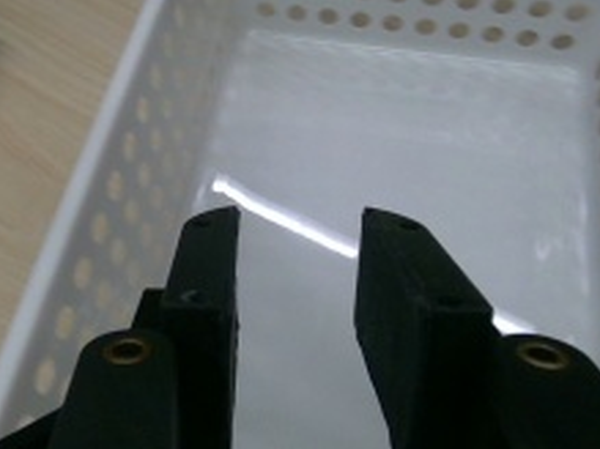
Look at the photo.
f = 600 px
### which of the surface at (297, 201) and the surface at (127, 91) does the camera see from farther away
the surface at (297, 201)

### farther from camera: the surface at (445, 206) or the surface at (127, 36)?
the surface at (127, 36)

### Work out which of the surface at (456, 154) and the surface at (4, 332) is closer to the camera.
the surface at (4, 332)

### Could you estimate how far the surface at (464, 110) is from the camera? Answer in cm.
25.8 centimeters

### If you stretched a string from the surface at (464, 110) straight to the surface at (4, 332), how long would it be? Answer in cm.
20.4 centimeters

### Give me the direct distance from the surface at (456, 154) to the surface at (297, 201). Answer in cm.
6.8 centimeters

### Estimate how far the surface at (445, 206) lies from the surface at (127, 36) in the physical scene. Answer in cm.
16.7 centimeters

